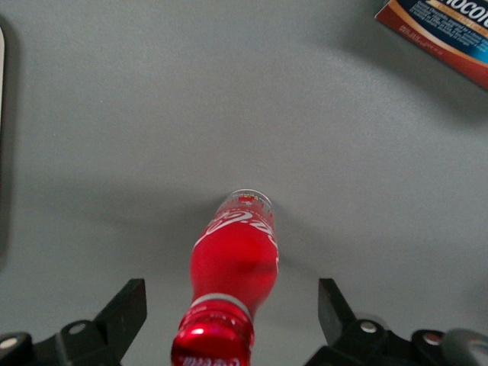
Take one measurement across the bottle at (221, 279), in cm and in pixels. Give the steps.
True size: about 4.2 cm
Edges: (190, 273), (271, 290)
Size in the image = sqrt((271 - 190)^2 + (290 - 273)^2) = 83 px
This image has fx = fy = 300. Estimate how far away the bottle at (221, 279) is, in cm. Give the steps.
Distance = focal length * true size / size in the image = 300 * 4.2 / 83 = 15.2 cm
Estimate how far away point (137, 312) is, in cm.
13.0
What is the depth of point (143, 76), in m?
0.27
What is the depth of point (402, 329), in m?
0.30
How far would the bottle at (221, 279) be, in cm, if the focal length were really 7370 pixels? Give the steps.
Distance = focal length * true size / size in the image = 7370 * 4.2 / 83 = 372.9 cm
